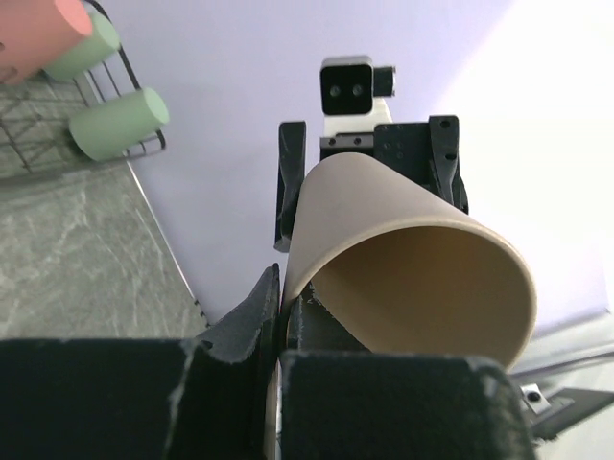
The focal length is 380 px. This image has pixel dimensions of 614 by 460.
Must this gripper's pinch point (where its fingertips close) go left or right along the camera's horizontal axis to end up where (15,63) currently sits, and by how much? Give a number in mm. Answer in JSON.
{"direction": "left", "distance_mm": 350}

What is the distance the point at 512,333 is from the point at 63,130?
676mm

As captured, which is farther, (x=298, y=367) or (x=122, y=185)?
(x=122, y=185)

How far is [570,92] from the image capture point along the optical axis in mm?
689

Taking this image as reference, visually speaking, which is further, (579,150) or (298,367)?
(579,150)

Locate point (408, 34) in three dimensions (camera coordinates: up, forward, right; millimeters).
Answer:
(362, 682, 188)

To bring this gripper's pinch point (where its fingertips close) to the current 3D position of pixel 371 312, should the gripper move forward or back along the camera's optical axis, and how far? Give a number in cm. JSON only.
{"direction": "forward", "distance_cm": 3.7}

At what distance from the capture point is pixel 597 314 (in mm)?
810

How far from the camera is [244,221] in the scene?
2.636 ft

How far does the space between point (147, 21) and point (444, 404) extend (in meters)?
0.86

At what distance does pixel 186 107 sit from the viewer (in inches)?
29.58

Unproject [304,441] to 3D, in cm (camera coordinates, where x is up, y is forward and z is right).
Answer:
(-1.6, 2.9, 0.0)

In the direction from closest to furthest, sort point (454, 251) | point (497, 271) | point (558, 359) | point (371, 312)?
point (497, 271)
point (454, 251)
point (371, 312)
point (558, 359)

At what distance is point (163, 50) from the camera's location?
727mm

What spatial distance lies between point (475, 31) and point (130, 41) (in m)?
0.65

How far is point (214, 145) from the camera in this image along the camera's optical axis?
766 millimetres

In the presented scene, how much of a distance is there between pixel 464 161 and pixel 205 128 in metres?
0.52

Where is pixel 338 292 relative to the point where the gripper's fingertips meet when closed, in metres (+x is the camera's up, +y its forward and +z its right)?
(-0.014, 0.050, 0.023)

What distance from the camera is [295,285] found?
4.38 inches

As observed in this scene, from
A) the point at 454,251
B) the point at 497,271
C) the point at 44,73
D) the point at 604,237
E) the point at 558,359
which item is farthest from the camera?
the point at 558,359

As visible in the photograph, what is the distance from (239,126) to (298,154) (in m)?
0.53

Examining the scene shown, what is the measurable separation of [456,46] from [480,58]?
0.165 ft

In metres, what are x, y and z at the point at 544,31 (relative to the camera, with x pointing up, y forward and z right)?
(0.360, 0.664, 0.427)

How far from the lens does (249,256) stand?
0.82 metres

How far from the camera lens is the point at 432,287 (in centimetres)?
17.5

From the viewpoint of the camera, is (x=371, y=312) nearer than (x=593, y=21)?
Yes

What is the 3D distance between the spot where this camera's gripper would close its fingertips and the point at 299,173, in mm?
113
